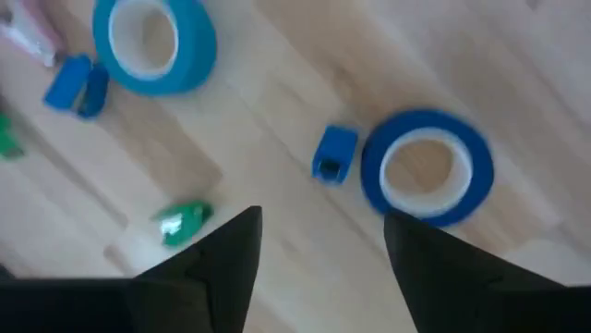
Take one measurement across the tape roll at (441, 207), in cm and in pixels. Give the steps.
True size ≈ 6.1 cm
Edges: (364, 150), (492, 181)
Apparent size = √((492 − 364)² + (181 − 150)²) = 132 px
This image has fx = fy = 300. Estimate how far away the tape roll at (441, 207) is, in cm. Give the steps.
Depth = focal length × true size / apparent size = 300 × 6.1 / 132 = 13.9 cm
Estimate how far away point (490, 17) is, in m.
0.14
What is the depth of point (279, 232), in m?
0.20
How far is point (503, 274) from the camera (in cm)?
6.0
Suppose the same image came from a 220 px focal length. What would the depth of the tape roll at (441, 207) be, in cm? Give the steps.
Depth = focal length × true size / apparent size = 220 × 6.1 / 132 = 10.2 cm
